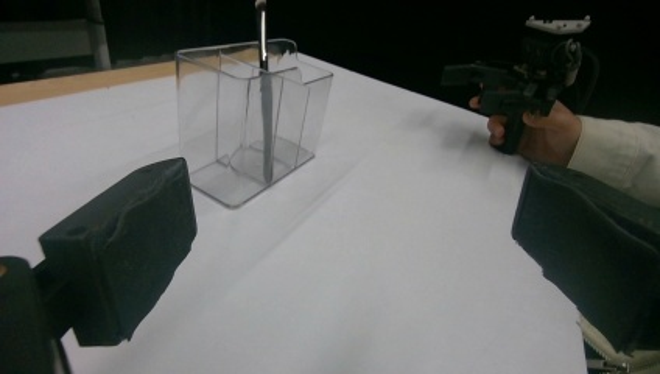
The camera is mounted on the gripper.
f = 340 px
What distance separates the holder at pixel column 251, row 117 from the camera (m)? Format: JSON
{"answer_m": 0.225}
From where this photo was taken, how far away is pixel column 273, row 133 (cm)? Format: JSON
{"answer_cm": 25.6}
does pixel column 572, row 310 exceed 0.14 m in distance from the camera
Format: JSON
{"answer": true}
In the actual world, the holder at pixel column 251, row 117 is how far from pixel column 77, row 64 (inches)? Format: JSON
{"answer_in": 91.0}
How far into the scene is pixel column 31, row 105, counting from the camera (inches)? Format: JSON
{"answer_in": 12.8}
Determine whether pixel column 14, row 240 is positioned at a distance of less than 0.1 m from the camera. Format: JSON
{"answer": false}
